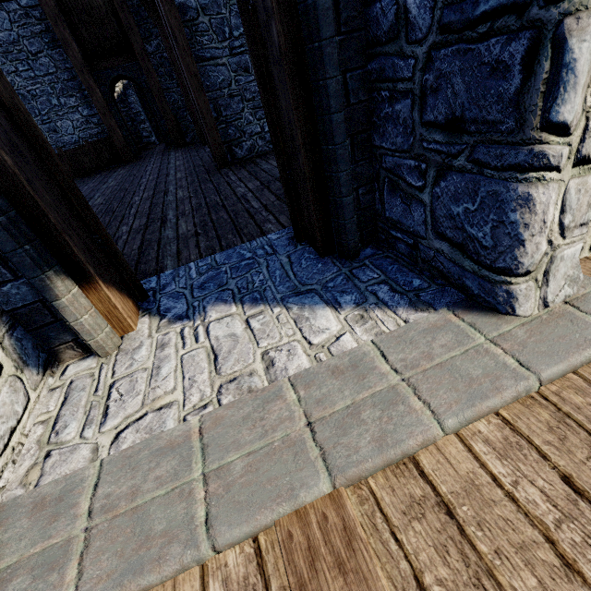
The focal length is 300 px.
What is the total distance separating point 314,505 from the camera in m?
1.21

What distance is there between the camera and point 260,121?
269 inches

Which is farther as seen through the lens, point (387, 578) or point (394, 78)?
point (394, 78)

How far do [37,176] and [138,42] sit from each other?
484 inches

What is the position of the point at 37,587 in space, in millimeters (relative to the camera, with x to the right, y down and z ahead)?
(-1011, 1145, 1157)

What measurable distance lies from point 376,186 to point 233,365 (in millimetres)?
1748

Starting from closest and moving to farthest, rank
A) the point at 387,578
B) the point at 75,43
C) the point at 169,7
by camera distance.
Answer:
1. the point at 387,578
2. the point at 169,7
3. the point at 75,43

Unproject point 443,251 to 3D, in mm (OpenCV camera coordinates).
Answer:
(955, -283, 1904)

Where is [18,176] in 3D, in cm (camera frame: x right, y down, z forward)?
(-158, -68, 169)

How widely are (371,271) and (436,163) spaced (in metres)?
0.88

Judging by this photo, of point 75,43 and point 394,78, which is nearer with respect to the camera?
point 394,78

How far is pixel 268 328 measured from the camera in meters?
2.07

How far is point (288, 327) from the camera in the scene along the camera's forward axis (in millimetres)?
2035

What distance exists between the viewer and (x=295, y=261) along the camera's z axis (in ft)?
8.91

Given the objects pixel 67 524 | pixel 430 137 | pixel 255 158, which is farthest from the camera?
pixel 255 158

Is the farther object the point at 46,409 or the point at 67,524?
the point at 46,409

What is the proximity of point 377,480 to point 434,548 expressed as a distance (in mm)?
277

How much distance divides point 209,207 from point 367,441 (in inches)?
169

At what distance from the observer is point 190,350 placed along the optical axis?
6.80 feet

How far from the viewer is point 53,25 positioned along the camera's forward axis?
31.0 feet

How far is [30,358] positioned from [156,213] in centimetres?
362

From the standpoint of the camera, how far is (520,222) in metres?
1.40

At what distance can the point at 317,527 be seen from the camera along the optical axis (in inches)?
45.1
